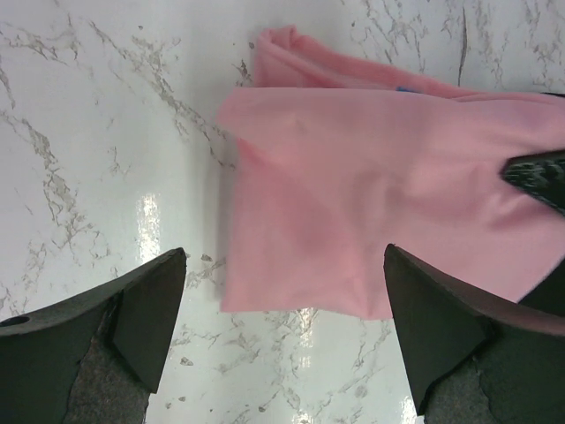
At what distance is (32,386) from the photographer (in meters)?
0.061

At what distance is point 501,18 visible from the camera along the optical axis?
0.999ft

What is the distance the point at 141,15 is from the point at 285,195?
0.540ft

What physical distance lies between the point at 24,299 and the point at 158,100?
0.178m

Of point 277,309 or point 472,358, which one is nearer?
point 472,358

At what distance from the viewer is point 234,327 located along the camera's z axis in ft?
0.956

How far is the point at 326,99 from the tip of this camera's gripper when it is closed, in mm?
112

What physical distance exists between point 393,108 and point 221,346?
22.8cm

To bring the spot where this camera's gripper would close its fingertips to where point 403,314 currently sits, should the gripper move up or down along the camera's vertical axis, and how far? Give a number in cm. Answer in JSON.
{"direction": "down", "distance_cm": 1.8}

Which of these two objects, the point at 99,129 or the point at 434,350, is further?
the point at 99,129

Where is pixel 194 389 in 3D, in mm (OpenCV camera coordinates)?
(-79, 149, 291)

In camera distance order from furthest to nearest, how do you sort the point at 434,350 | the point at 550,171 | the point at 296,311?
the point at 296,311 > the point at 550,171 > the point at 434,350

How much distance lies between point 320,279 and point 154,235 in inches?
5.22

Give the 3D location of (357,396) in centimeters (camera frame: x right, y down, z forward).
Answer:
(6.6, 17.4, 32.7)

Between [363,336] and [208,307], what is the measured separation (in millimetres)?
144

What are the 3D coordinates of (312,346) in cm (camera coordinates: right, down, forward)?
(2.2, 11.9, 30.9)

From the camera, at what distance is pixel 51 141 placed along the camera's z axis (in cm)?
24.3

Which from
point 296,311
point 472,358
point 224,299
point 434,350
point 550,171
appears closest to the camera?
point 472,358

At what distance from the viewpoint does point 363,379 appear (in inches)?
12.82

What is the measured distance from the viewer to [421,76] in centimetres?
26.2

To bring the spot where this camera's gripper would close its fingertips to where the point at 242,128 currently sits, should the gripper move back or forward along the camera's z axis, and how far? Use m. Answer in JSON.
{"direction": "forward", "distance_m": 0.072}

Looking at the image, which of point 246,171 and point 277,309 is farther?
point 277,309

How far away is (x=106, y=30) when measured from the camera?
0.241 m

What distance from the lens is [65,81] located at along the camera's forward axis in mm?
240

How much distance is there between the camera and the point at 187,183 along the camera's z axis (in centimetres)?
26.7

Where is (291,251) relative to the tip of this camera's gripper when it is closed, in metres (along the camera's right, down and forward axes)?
(0.005, 0.010, 0.111)

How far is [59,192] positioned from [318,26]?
23.2cm
